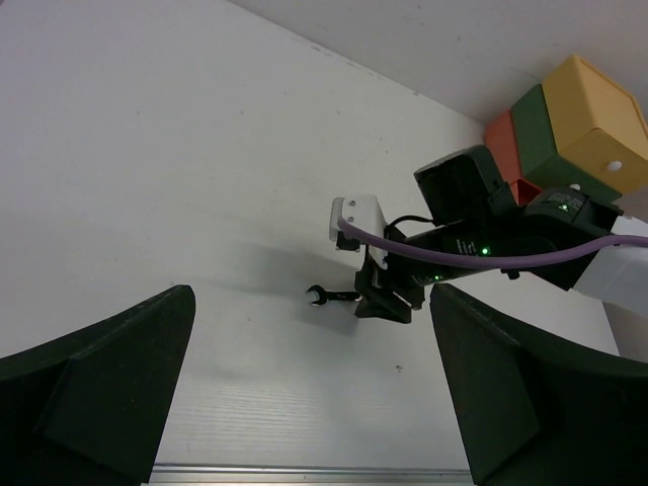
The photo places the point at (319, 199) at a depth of 56 cm.
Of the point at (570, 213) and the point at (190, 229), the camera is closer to the point at (570, 213).
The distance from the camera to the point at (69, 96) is 46 cm.
